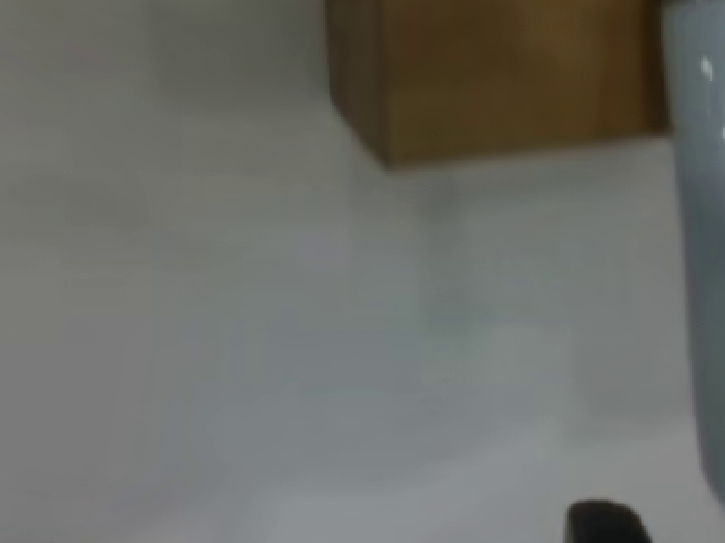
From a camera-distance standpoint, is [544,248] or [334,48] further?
[544,248]

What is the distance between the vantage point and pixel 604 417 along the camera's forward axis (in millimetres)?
192

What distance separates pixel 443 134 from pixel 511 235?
49mm

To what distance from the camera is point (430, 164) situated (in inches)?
5.12

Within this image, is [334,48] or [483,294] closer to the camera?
[334,48]

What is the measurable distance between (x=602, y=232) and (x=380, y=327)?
0.039m

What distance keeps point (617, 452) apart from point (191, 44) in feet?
0.331

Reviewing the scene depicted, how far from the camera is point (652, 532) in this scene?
0.204 m

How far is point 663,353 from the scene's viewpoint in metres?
0.190

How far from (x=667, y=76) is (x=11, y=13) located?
8.2cm

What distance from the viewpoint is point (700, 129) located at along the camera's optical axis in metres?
0.124

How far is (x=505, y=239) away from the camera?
175mm

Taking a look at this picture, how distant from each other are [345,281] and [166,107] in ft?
0.122

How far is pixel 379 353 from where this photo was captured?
17.7 centimetres

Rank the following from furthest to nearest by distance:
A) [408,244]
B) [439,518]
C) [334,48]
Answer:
[439,518] > [408,244] > [334,48]

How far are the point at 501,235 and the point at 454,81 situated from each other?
5.1 centimetres

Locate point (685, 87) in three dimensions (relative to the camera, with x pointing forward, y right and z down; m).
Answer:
(0.125, 0.036, -0.021)

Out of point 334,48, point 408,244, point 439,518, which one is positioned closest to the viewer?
point 334,48

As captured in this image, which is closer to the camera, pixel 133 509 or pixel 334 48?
pixel 334 48

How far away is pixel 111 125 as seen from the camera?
155 mm

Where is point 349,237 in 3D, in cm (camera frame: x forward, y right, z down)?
(16.9, -0.2, -0.5)

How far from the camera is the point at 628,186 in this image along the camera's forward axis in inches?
6.93

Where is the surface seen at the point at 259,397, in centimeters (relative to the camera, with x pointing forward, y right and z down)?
(17.5, -1.6, 2.0)
